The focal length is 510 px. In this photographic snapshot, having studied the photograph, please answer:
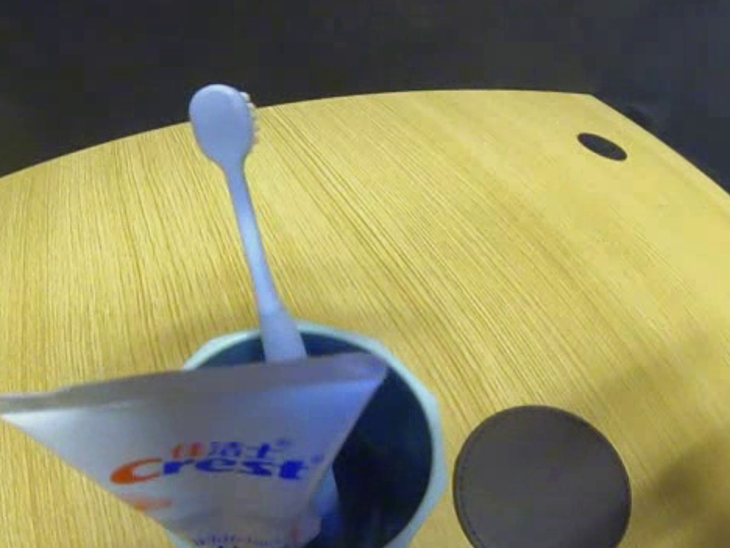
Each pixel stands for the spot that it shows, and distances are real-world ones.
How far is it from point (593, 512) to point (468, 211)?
0.817 feet

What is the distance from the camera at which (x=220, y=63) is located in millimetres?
368

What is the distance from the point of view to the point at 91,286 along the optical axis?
289 millimetres

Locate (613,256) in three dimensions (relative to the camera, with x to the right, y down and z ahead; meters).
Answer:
(0.193, -0.025, 0.353)

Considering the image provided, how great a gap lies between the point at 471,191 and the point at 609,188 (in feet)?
0.506

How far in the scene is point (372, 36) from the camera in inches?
15.59

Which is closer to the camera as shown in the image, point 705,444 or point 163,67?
point 705,444

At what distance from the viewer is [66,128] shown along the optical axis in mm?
350

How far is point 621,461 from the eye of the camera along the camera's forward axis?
0.226 metres

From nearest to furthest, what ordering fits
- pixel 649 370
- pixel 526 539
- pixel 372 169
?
pixel 526 539
pixel 649 370
pixel 372 169

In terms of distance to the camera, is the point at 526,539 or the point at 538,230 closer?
the point at 526,539

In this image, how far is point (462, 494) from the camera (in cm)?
20.6

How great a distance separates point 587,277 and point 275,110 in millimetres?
336

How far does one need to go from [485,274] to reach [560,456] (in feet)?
0.465

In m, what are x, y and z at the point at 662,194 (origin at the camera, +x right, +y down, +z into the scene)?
(0.310, -0.113, 0.446)

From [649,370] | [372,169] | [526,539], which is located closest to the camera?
[526,539]

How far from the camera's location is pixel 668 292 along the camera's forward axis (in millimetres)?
331

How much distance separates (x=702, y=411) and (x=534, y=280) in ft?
0.495

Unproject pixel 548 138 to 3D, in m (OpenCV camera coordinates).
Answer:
(0.197, -0.172, 0.489)

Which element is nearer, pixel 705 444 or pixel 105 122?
pixel 705 444

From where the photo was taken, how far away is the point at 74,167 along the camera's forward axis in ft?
1.284

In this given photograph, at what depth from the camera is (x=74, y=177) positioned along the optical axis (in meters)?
0.382

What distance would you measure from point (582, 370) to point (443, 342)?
0.088 m
